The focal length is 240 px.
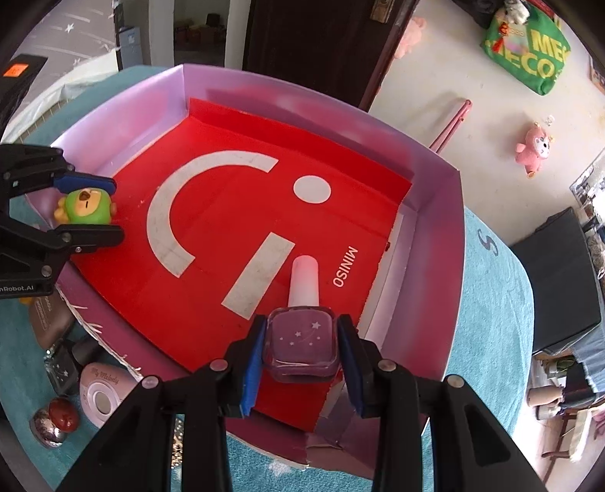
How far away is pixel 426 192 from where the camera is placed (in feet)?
0.623

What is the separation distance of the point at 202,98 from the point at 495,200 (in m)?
1.302

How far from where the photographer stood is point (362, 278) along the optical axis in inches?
6.45

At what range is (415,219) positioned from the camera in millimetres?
206

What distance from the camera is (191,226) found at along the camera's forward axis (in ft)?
0.531

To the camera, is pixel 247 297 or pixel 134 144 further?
pixel 134 144

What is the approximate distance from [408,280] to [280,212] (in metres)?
0.111

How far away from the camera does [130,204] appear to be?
16.0cm

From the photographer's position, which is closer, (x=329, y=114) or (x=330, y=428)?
(x=330, y=428)

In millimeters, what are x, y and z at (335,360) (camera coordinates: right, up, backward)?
(15, -51, -97)

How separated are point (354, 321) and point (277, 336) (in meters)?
0.065

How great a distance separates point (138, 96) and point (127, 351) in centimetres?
23.6

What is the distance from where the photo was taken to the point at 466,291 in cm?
18.4

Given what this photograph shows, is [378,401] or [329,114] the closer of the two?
[378,401]

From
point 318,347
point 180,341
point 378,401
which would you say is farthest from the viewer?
point 180,341

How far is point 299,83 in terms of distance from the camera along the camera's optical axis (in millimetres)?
850

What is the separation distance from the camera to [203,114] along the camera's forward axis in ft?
0.705

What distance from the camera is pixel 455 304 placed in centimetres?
9.5

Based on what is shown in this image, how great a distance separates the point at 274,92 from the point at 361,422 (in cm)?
26.0

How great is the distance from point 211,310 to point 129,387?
0.237 feet

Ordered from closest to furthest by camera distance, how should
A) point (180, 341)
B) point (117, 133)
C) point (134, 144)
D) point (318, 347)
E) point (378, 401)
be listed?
point (378, 401), point (318, 347), point (180, 341), point (117, 133), point (134, 144)

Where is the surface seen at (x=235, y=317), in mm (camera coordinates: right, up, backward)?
(-41, -43, -136)

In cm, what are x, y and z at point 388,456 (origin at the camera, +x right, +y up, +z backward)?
(2.1, -4.9, -3.6)
